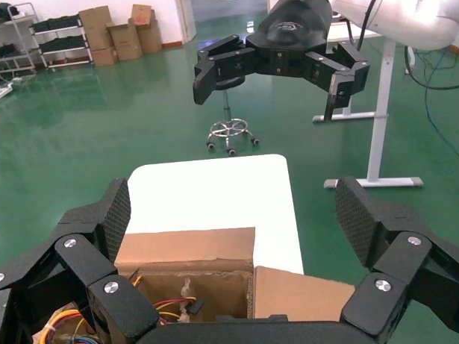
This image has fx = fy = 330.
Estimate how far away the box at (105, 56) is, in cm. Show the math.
Actual size ≈ 37.8 cm
Edges: (93, 59), (117, 54)
Size in the image = √((117 - 93)² + (59 - 54)²) = 25 px
Distance = focal length · actual size / size in the image = 330 · 37.8 / 25 = 499.0 cm
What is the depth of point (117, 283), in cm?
8.7
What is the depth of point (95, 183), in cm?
247.9
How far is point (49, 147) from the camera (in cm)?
304.4
